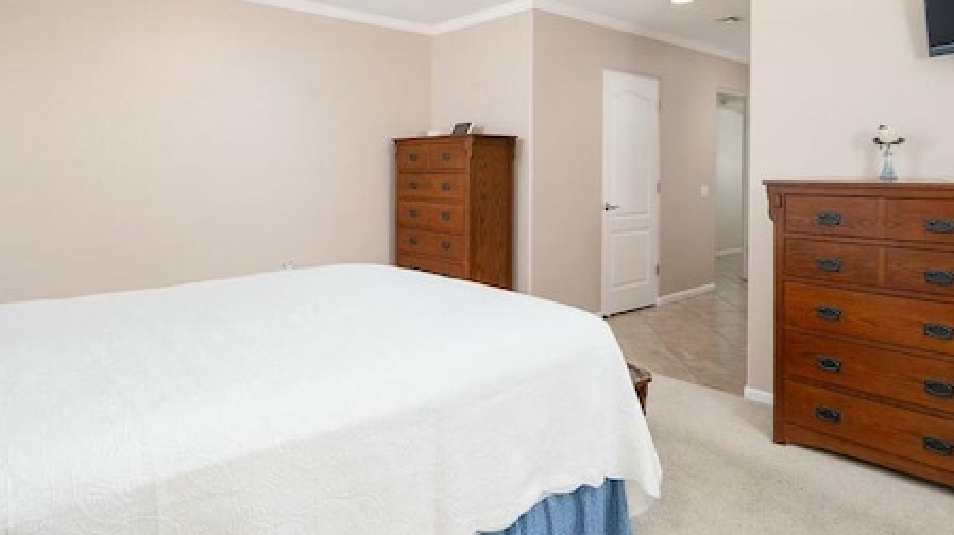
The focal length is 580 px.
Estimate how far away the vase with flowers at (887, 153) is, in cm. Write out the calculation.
Edge pixels: (891, 127), (880, 180)
Physical span ~ 24.1 cm
Span in pixels = sqrt((891 - 880)**2 + (180 - 127)**2) = 54 px
Depth = focal length * physical span / span in pixels = 580 * 24.1 / 54 = 258.9 cm
